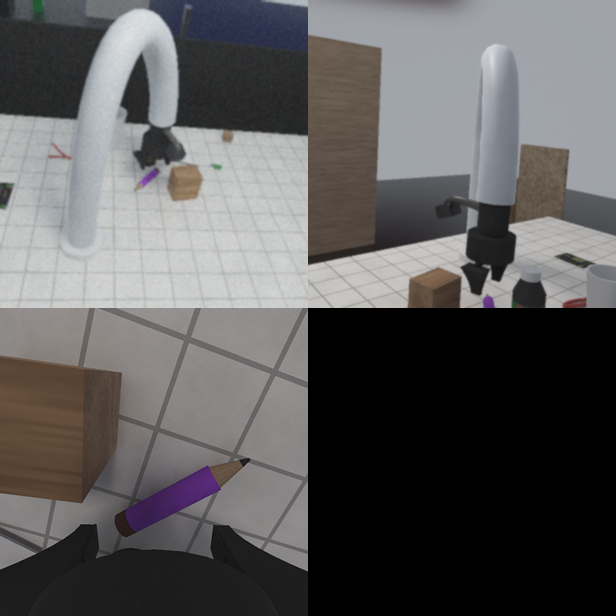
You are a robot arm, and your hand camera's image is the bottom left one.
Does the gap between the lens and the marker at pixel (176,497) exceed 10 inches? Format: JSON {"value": false}
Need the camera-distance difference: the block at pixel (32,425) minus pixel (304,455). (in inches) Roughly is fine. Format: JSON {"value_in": -3}
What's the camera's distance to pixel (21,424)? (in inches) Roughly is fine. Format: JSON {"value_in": 3}
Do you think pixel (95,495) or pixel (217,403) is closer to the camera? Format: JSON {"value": "pixel (217,403)"}
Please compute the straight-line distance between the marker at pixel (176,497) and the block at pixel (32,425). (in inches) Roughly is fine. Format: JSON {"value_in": 4}
